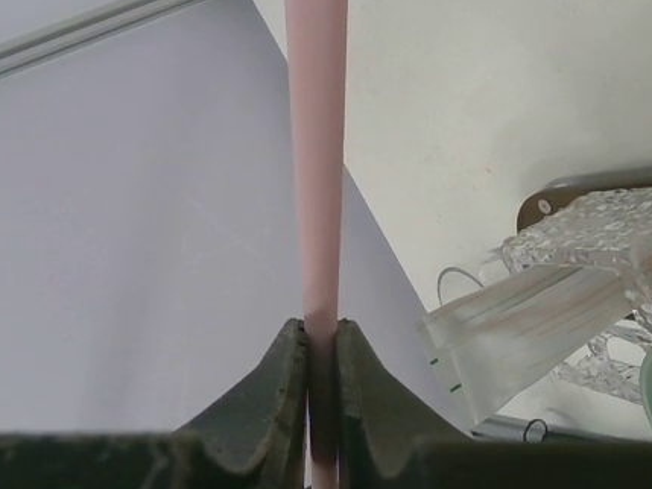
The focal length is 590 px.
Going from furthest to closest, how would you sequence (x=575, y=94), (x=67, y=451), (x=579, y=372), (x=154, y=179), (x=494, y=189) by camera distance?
(x=154, y=179) → (x=494, y=189) → (x=575, y=94) → (x=579, y=372) → (x=67, y=451)

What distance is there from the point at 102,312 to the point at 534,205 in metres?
0.57

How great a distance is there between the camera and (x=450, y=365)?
278mm

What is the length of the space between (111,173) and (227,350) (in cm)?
28.8

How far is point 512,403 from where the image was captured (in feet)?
2.27

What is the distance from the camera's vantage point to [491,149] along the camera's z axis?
0.50 metres

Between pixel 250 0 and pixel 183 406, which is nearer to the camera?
pixel 183 406

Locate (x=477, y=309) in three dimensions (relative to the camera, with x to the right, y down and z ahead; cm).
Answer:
(7.9, 3.4, 30.5)

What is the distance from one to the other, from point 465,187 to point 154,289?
44.9cm

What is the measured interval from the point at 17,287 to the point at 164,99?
32.4 centimetres

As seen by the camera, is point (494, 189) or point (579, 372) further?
point (494, 189)

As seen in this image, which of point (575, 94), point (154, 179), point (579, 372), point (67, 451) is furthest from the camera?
point (154, 179)

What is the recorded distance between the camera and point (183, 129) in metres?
0.85

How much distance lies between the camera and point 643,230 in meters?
0.28

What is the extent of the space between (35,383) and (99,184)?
27.3 cm

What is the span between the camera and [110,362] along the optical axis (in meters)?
0.77

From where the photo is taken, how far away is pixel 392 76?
587mm

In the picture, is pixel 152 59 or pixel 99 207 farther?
pixel 152 59

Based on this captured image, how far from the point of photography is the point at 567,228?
0.33 meters

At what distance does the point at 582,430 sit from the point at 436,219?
261 millimetres

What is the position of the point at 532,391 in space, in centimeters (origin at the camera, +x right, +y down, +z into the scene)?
(22.5, 16.0, 63.6)

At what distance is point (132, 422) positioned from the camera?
76.2cm

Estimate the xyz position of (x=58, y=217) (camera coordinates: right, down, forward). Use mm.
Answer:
(-355, -35, 786)
